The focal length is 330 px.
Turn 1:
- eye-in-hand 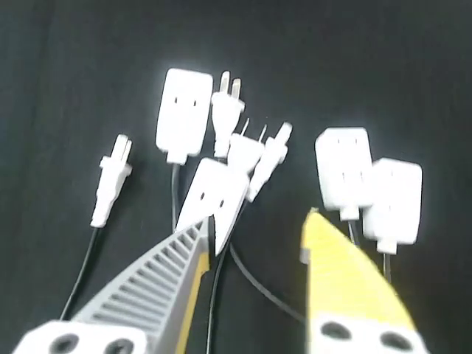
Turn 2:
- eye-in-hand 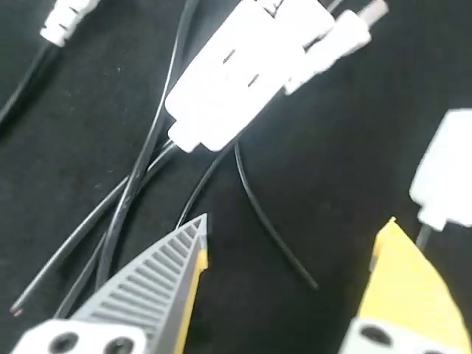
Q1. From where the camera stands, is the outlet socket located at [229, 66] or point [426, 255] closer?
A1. outlet socket located at [229, 66]

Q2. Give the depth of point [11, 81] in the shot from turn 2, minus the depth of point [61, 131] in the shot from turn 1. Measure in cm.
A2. -8.5

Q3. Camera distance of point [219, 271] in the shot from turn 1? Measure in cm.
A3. 20.3

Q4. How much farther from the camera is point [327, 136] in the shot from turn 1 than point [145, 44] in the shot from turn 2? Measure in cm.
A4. 8.1

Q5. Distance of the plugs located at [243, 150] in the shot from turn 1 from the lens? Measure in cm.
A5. 21.0

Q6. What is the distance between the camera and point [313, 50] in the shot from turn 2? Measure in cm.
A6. 14.2

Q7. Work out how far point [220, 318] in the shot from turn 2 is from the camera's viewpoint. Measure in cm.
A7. 15.5

